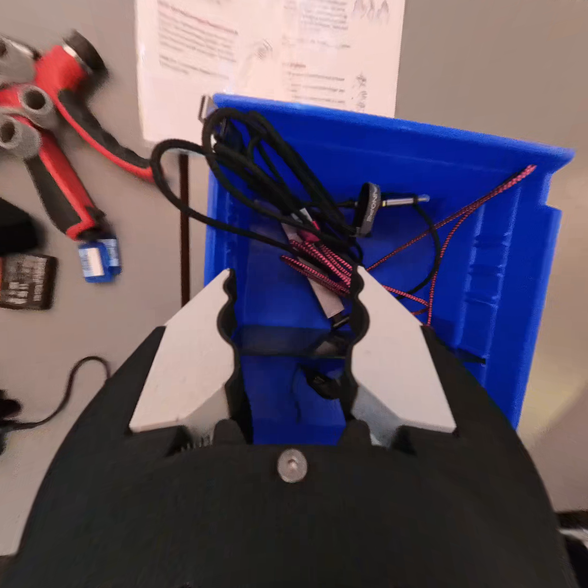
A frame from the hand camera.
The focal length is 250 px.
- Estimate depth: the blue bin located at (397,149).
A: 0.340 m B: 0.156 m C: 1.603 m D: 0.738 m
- B
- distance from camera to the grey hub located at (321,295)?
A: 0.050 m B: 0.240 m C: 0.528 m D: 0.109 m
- B
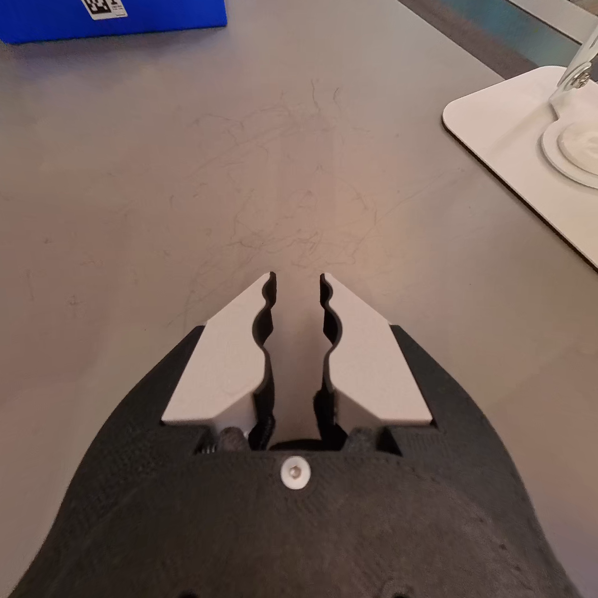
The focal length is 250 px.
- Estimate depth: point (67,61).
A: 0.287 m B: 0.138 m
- A
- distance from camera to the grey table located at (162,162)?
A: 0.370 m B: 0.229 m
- B
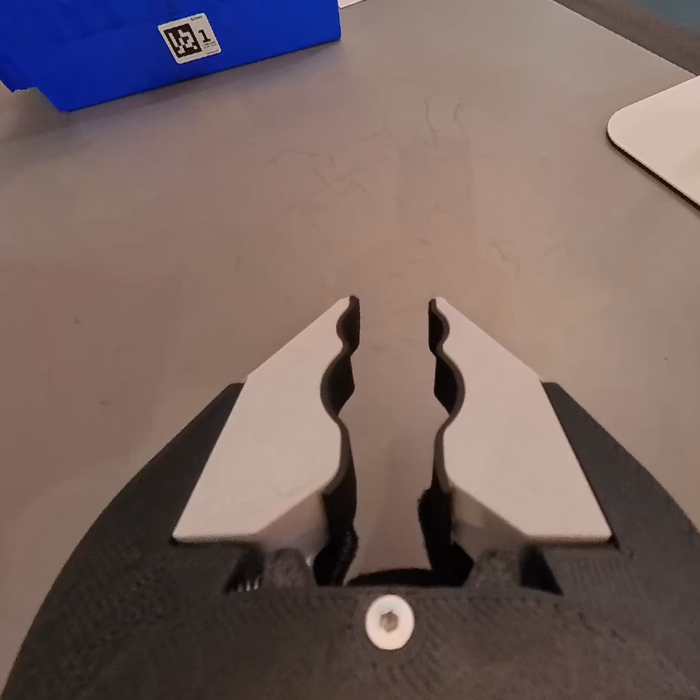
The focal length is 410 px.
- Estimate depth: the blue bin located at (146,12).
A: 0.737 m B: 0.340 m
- B
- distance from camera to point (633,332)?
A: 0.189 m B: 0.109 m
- A
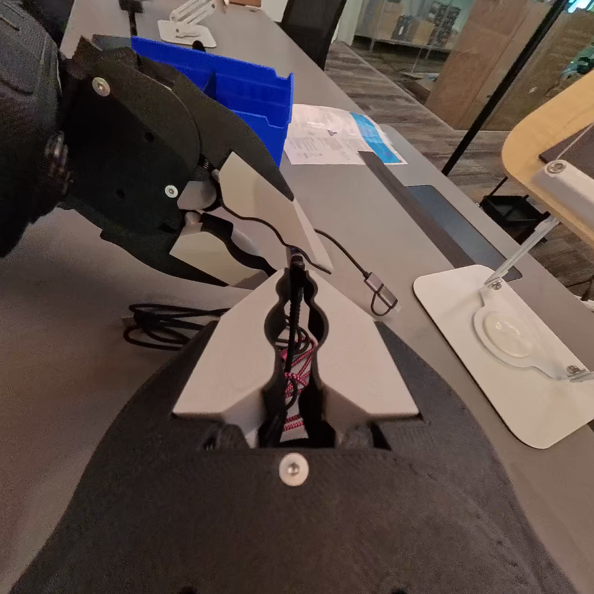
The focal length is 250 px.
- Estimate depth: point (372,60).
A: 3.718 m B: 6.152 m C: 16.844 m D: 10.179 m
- A
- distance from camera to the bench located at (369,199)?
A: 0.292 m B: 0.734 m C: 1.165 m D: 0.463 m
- D
